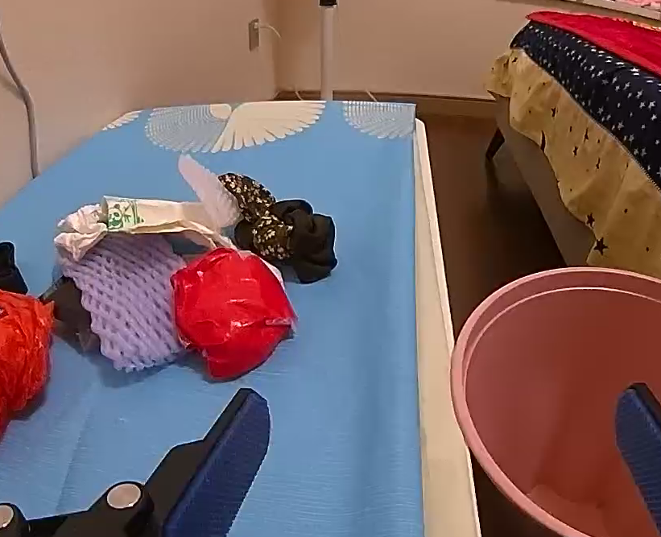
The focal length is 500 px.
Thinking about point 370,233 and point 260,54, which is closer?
point 370,233

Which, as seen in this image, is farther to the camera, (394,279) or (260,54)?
(260,54)

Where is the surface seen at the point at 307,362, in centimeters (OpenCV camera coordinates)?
(-1.5, 5.5, 29.0)

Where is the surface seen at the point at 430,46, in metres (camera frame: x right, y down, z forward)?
(0.307, -0.747, 1.518)

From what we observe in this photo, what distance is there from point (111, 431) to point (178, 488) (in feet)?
0.666

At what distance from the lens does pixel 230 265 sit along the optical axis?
0.305 metres

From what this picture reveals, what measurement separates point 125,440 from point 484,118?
1.650m

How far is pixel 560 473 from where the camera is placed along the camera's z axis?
0.453m

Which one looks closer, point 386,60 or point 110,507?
point 110,507

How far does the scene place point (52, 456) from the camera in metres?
0.233

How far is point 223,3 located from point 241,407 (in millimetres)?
1202

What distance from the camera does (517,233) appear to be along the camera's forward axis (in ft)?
3.496

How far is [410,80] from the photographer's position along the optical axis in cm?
159.5

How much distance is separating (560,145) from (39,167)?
765 mm

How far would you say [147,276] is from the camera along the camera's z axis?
12.32 inches

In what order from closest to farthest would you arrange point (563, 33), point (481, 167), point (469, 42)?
point (563, 33) < point (481, 167) < point (469, 42)

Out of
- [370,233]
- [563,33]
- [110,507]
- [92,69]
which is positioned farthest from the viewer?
[563,33]

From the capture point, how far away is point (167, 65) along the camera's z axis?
0.851m

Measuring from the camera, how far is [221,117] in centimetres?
66.6

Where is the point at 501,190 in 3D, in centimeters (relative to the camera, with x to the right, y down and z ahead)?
(44.3, -20.8, 123.4)

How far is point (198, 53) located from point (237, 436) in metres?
1.058

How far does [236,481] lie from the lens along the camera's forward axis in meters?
0.096

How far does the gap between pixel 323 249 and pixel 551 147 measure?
1.950ft
